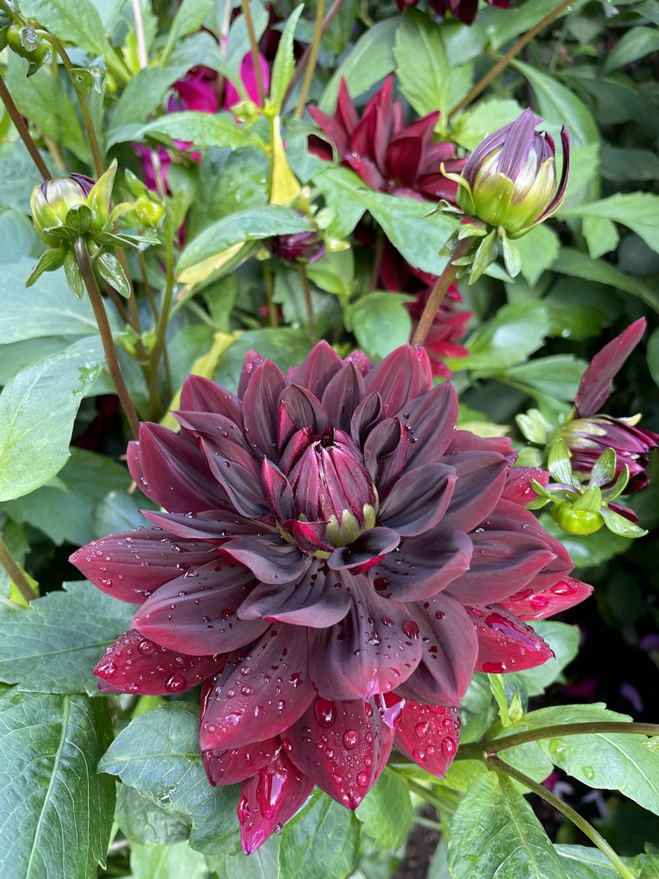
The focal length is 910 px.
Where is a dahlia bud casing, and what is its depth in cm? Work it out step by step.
Location: (514, 177)
Endpoints: (484, 221), (563, 126)
Apparent size = sqrt((563 - 484)^2 + (221 - 126)^2) = 124 px
True size ≈ 4.0 cm
Depth = focal length * true size / apparent size = 910 * 4.0 / 124 = 29.4 cm
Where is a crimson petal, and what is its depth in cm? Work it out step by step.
Location: (201, 610)
Endpoints: (134, 626), (250, 591)
Apparent size = sqrt((250 - 134)^2 + (626 - 591)^2) = 121 px
True size ≈ 3.5 cm
Depth = focal length * true size / apparent size = 910 * 3.5 / 121 = 26.3 cm
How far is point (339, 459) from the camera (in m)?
0.281
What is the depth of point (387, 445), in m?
0.295
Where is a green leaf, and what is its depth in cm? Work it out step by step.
Location: (176, 775)
Endpoints: (134, 720), (236, 852)
Apparent size = sqrt((236 - 134)^2 + (852 - 720)^2) = 167 px
True size ≈ 5.3 cm
Depth = focal length * true size / apparent size = 910 * 5.3 / 167 = 28.9 cm
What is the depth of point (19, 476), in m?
0.312
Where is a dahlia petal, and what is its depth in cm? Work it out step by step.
Location: (138, 562)
Endpoints: (71, 564), (219, 551)
Apparent size = sqrt((219 - 71)^2 + (564 - 551)^2) = 149 px
True size ≈ 4.5 cm
Depth = focal length * true size / apparent size = 910 * 4.5 / 149 = 27.5 cm
